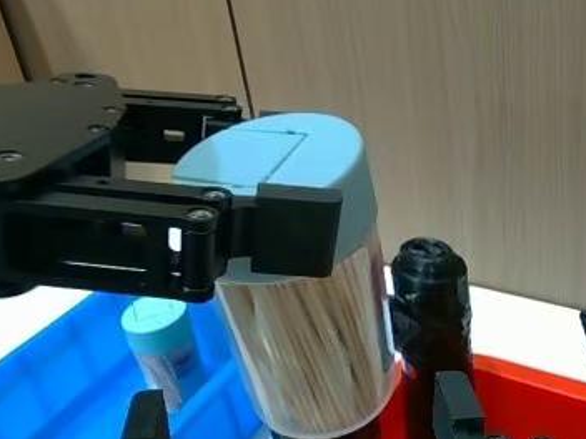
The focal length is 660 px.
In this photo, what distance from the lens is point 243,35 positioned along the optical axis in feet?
2.039

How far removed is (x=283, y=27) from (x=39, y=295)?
1.273ft

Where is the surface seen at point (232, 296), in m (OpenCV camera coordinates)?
(-0.015, 0.019, 0.165)

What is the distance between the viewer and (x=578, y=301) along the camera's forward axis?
54.5cm

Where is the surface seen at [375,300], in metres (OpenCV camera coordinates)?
(0.022, 0.021, 0.174)

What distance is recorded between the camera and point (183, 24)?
0.662 meters

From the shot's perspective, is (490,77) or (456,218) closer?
(490,77)

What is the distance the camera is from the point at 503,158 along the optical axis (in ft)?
1.708

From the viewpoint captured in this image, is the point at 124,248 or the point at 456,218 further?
the point at 456,218

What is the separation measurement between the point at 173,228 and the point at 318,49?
0.479 meters

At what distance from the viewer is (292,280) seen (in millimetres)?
156

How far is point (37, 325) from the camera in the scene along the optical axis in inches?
25.96

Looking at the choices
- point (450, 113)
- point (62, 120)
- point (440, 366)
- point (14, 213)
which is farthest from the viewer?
point (450, 113)

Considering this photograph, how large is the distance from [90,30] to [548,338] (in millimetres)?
588

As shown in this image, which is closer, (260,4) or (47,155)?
(47,155)

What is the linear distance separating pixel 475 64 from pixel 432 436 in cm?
27.4

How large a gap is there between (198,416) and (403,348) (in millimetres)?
139

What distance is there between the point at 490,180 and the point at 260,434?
0.270 m

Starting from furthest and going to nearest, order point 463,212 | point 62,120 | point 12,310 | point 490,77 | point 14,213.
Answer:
point 12,310 > point 463,212 > point 490,77 > point 62,120 > point 14,213

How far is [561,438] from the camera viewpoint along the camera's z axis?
1.276 ft

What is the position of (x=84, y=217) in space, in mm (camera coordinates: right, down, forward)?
(-40, -1, 124)

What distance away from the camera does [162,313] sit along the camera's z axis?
482 mm

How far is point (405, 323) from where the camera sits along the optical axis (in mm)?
357
